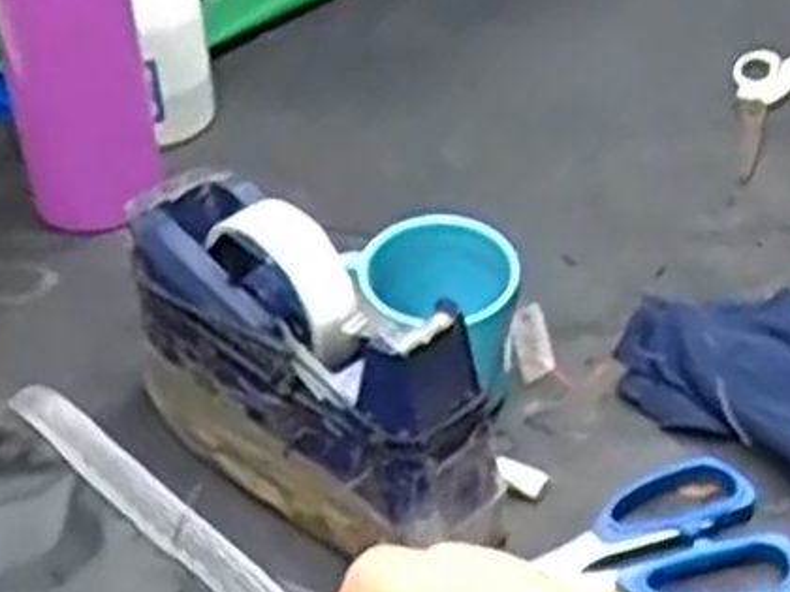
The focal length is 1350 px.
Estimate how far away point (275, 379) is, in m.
0.57
